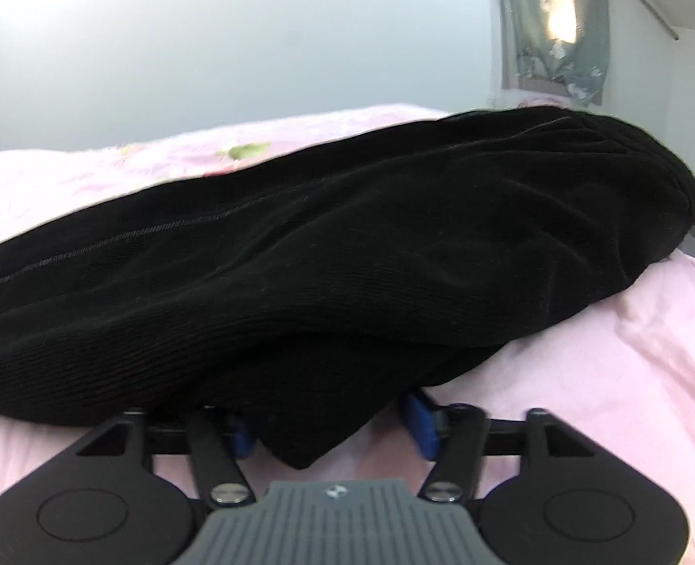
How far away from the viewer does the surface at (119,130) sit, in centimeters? Its depth is about 138.5 cm.
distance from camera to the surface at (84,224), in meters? 0.267 m, roughly.
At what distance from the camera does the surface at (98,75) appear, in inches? 47.4 in or so.
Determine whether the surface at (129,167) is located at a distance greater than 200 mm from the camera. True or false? true
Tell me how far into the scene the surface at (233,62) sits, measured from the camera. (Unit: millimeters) It's 1348 mm away.
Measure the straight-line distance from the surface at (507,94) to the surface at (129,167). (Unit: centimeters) Roughly 196.6 cm in a straight line.
